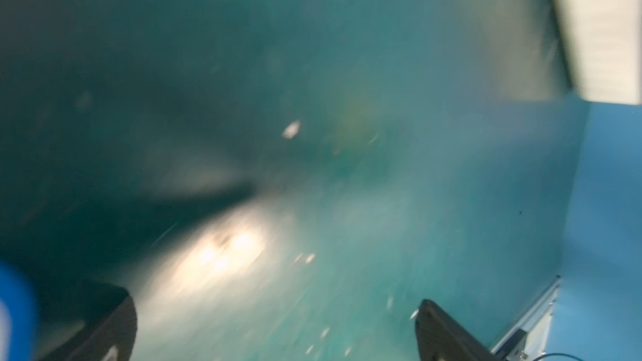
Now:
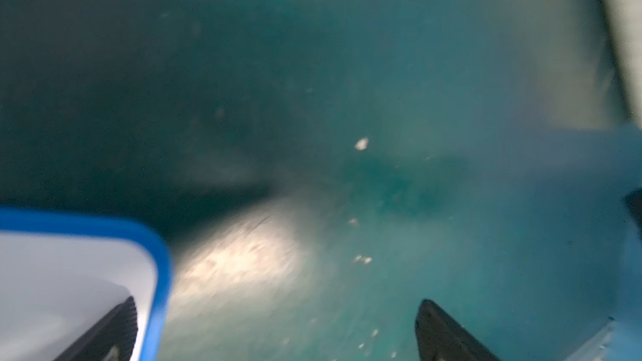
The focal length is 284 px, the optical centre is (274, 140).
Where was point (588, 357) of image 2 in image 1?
[538, 315]
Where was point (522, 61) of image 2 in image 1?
[468, 29]
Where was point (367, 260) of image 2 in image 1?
[309, 250]
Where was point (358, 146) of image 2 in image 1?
[289, 130]
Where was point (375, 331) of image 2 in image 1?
[323, 323]
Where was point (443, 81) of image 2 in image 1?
[384, 51]
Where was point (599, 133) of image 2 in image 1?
[545, 103]
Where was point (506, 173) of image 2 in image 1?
[456, 147]
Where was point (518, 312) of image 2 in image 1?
[473, 283]
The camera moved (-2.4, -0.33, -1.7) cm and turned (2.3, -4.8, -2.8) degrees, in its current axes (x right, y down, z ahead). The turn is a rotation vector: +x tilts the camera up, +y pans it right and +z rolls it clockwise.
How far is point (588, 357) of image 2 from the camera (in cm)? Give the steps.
In image 1: (538, 315)
Lens distortion: small, but non-square pixels can throw off triangulation
Depth by eye ≈ 43.8 cm
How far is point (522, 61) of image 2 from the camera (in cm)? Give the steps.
In image 1: (468, 29)
Lens distortion: small, but non-square pixels can throw off triangulation
Depth by eye ≈ 19.8 cm
